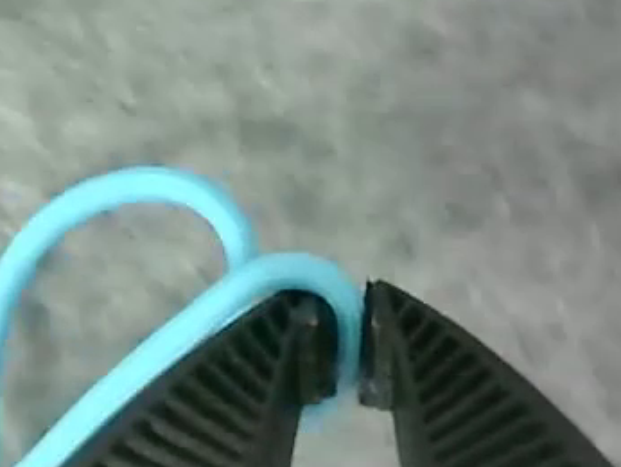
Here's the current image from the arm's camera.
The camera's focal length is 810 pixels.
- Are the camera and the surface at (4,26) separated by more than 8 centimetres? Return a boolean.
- True
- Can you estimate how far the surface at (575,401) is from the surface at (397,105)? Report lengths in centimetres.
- 6.8 centimetres
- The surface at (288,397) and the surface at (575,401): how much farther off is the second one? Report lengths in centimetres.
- Around 4.5 centimetres deeper.
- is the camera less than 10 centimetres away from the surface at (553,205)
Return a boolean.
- False
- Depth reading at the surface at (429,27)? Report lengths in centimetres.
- Around 15.4 centimetres.
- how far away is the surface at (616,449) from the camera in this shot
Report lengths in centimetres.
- Approximately 15.8 centimetres.
